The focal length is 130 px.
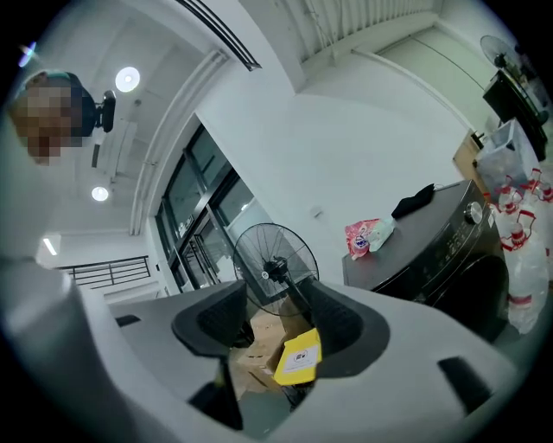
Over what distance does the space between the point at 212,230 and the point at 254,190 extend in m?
1.298

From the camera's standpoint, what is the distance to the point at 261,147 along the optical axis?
1438 millimetres

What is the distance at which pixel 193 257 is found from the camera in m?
2.448

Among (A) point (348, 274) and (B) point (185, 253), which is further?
(B) point (185, 253)

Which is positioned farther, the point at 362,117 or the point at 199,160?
the point at 199,160

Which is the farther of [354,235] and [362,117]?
[362,117]

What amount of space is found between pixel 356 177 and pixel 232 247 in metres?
1.884

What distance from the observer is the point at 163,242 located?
3.046 m

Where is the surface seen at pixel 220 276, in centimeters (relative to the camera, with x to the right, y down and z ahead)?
(-104.9, 103.5, 213.6)

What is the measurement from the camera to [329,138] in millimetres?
1111

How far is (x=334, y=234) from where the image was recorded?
1.114 m

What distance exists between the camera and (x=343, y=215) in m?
1.081

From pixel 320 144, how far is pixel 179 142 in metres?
3.371

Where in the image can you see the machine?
[449,234]

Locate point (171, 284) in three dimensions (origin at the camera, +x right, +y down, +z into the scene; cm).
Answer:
(-281.3, 170.5, 263.9)

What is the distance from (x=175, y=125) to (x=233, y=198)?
8.588 feet

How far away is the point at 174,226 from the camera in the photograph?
2.886m

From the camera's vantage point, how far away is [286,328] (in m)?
1.083
